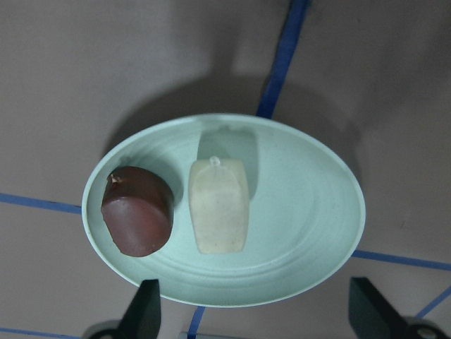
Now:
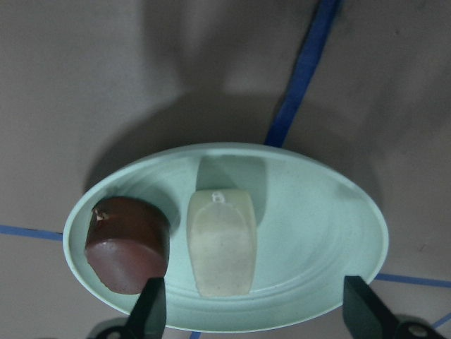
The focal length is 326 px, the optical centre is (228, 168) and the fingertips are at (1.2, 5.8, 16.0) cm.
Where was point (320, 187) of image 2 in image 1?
[304, 160]
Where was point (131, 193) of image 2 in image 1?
[141, 164]
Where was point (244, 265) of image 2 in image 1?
[237, 222]
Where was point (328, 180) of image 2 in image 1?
[312, 152]
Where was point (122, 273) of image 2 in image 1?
[132, 231]
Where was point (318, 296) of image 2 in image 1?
[308, 269]
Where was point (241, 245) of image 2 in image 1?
[234, 203]
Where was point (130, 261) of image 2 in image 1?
[139, 219]
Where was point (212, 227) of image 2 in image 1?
[210, 186]
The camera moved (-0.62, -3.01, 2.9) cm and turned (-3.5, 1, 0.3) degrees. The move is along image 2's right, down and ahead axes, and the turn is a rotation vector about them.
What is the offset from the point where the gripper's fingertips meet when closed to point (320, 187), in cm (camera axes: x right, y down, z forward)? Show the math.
Match in image 1: (304, 160)
Lens distortion: small
With the camera's turn undone = (304, 160) rotated by (3.5, -1, -0.3) degrees = (298, 140)
Shift in y = 140 - 187 = -47 px
Pixels from centre = 140 - 168 = -28 px
Depth = (focal length × move down - pixels from centre × move ahead) / shift = (326 × (-3.01) - (-28) × 2.9) / (-47) = (-981.26 - (-81.2)) / (-47) = -900.06 / (-47) = 19.2 cm
Right of the camera = (x - centre x) × depth / focal length = (320 - 228) × 19.2 / 326 = 5.4 cm
Down from the camera = (y - centre y) × depth / focal length = (187 - 168) × 19.2 / 326 = 1.1 cm
Offset = (right, down, depth) - fingertips = (5.4, 1.1, 19.2) - (1.2, 5.8, 16.0) = (4.2, -4.7, 3.2) cm
Between the fingers? no
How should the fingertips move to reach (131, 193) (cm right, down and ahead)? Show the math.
Match in image 1: (141, 164)
Lens distortion: small
With the camera's turn undone = (141, 164) rotated by (3.5, -1, -0.3) degrees = (135, 144)
Shift in y = 144 - 193 = -49 px
Pixels from centre = 144 - 168 = -24 px
Depth = (focal length × move down - pixels from centre × move ahead) / shift = (326 × (-3.01) - (-24) × 2.9) / (-49) = (-981.26 - (-69.6)) / (-49) = -911.66 / (-49) = 18.6 cm
Right of the camera = (x - centre x) × depth / focal length = (131 - 228) × 18.6 / 326 = -5.5 cm
Down from the camera = (y - centre y) × depth / focal length = (193 - 168) × 18.6 / 326 = 1.4 cm
Offset = (right, down, depth) - fingertips = (-5.5, 1.4, 18.6) - (1.2, 5.8, 16.0) = (-6.7, -4.4, 2.6) cm
Between the fingers? no
